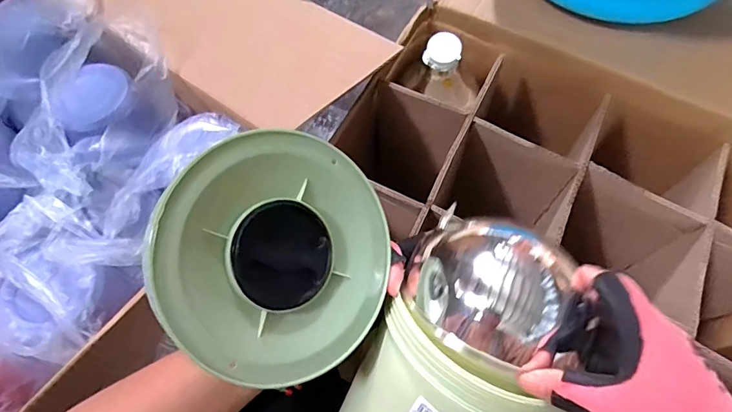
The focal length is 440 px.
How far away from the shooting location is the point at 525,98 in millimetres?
717

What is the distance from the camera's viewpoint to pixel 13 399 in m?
0.373

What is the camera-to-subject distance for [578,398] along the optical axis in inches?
9.82

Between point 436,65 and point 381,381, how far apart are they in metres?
0.448

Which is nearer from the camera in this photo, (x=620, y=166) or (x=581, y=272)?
(x=581, y=272)

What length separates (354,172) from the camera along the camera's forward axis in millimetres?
313

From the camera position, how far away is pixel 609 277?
27.9 centimetres

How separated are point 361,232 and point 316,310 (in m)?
0.062

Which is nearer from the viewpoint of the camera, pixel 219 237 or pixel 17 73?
pixel 219 237

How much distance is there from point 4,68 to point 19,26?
0.163ft

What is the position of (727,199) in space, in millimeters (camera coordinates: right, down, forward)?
(537, -10, 658)

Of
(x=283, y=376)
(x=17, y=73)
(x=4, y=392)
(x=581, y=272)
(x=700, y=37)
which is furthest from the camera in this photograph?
(x=700, y=37)

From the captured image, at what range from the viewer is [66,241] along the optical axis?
1.399ft

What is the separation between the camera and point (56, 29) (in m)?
0.524

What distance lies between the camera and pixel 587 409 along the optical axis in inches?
9.62

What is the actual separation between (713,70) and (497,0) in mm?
316

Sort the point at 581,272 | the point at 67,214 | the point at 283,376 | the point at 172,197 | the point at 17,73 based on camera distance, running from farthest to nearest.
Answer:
the point at 17,73
the point at 67,214
the point at 581,272
the point at 283,376
the point at 172,197

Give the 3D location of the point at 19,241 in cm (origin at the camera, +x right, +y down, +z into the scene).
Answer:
(-33.3, 3.4, 42.5)

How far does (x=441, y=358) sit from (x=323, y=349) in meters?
0.085

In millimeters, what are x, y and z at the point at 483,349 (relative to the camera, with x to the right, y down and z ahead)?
(80, 97, 302)

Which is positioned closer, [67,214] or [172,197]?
[172,197]

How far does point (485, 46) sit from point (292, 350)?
1.852 ft

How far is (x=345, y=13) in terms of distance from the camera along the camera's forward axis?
1130mm
